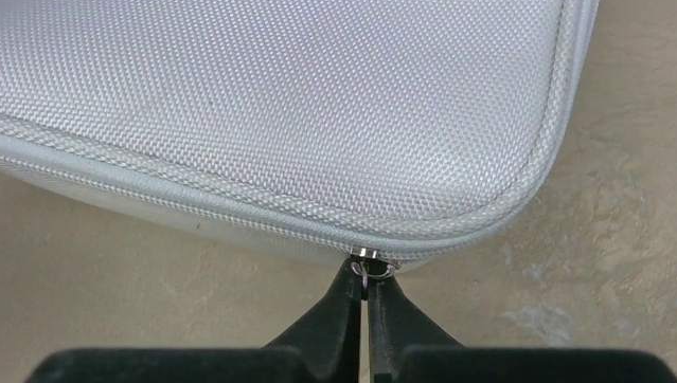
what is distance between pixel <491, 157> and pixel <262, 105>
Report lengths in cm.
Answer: Approx. 6.1 cm.
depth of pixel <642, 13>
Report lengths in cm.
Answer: Approx. 23.3 cm.
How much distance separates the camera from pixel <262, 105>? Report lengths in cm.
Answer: Approx. 12.4 cm.
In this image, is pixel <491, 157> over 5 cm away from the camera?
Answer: Yes.
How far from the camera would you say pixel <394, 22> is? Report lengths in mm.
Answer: Approx. 131 mm.
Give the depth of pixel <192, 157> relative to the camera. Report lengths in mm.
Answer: Approx. 120 mm.
